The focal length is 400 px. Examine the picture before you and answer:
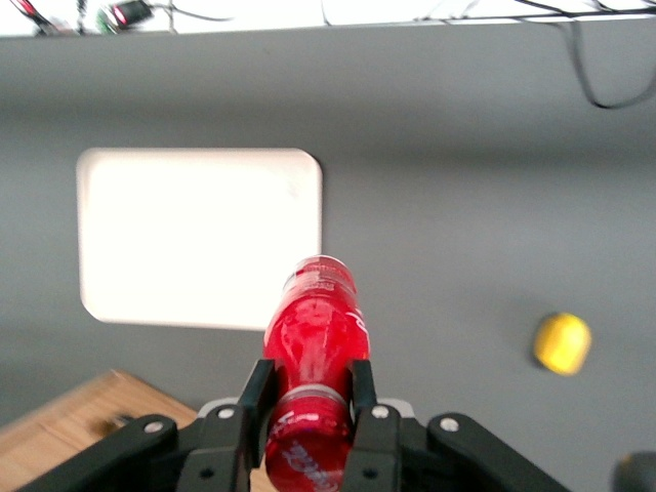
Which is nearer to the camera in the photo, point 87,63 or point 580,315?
point 580,315

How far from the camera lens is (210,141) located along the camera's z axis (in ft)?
1.94

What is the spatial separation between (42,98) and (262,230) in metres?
0.41

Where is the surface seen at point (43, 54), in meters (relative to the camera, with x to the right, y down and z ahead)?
(-0.447, -0.297, 0.606)

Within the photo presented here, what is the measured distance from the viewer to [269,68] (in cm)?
57.7

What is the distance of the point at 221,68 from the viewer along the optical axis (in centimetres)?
58.3

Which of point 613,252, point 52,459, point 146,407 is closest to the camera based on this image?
point 52,459

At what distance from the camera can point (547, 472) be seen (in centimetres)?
58.1

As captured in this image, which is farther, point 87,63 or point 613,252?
point 87,63

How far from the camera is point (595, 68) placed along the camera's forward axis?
1.766 ft

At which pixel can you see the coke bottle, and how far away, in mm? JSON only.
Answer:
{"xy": [316, 333], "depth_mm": 151}

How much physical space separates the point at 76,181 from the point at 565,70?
742 mm

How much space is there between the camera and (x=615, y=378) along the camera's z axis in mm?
563

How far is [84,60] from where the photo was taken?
1.971 feet

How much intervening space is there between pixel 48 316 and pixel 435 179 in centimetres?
64.6

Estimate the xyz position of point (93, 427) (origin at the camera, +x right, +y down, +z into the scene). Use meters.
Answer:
(-0.322, 0.245, 0.527)

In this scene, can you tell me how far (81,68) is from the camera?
602 mm

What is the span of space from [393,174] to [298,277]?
392mm
